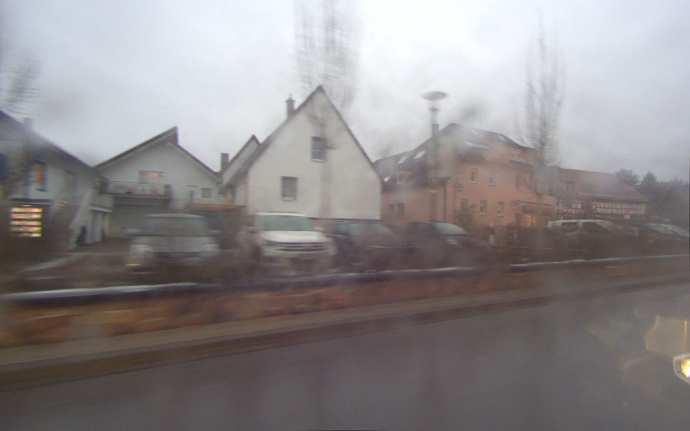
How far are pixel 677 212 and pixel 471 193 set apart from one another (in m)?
28.7

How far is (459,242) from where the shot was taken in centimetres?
756

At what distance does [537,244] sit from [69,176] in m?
27.0

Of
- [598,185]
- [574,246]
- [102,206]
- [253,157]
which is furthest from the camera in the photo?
[598,185]

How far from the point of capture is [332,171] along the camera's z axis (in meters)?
21.7

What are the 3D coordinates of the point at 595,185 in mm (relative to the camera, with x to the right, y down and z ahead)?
(33108, -4144, 47213)

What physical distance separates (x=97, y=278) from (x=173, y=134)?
3135 centimetres

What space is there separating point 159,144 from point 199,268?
3069 centimetres

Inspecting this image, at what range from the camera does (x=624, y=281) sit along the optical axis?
27.3 feet

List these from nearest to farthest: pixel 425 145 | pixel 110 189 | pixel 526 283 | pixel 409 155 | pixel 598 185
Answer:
pixel 526 283 → pixel 425 145 → pixel 110 189 → pixel 409 155 → pixel 598 185

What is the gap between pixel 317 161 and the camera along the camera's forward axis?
2126cm

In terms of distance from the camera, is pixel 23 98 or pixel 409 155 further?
pixel 409 155

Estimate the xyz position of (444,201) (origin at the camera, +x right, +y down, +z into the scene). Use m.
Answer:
(7.96, -1.33, 28.98)

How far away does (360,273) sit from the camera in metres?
5.83

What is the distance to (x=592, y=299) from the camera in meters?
6.90

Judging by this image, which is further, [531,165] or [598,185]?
[598,185]

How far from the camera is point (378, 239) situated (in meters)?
6.58

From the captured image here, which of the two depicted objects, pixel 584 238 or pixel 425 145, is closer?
pixel 425 145

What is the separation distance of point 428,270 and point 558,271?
12.4 feet

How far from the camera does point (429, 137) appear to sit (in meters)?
9.10

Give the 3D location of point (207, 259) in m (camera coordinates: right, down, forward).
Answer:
(-2.21, 0.62, 5.57)

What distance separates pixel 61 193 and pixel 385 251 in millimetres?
22904

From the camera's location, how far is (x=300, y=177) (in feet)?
68.4
